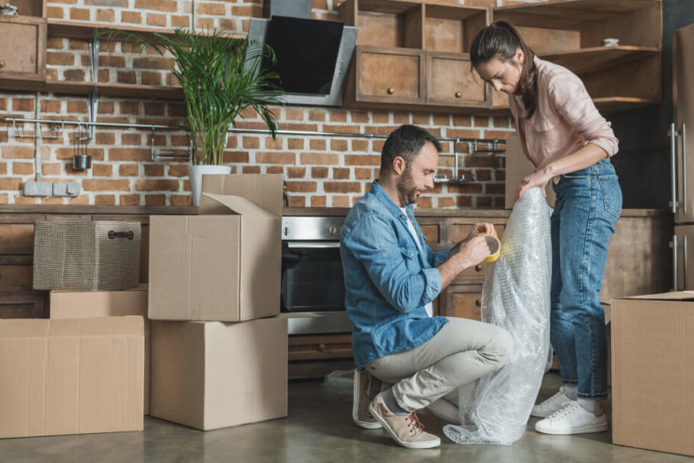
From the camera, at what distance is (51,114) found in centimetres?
404

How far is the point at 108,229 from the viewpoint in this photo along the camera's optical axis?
10.5 feet

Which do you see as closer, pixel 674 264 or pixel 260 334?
pixel 260 334

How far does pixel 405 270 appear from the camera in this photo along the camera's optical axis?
243 cm

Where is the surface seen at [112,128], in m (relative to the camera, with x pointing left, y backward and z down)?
(1.18, -4.12, -0.52)

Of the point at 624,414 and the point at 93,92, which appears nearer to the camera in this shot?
the point at 624,414

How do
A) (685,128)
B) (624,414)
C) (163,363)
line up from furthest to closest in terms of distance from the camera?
(685,128), (163,363), (624,414)

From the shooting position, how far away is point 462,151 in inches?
183

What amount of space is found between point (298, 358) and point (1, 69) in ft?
6.14

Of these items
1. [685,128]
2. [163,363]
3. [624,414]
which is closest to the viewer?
[624,414]

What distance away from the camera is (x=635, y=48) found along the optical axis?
4073 millimetres

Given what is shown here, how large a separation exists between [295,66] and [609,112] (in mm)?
1736

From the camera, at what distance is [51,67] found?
4.04 metres

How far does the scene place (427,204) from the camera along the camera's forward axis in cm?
456

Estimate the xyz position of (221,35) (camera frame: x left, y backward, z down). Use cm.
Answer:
(65, -426, -103)

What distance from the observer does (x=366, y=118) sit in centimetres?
450

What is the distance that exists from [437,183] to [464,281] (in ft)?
2.84

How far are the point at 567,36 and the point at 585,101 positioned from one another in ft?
7.42

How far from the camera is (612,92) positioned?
445cm

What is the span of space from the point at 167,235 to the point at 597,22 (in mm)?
2918

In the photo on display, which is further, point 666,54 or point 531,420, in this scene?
point 666,54

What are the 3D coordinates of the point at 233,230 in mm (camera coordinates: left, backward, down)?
(383, -2772, -5)

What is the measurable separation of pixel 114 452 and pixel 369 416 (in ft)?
2.75
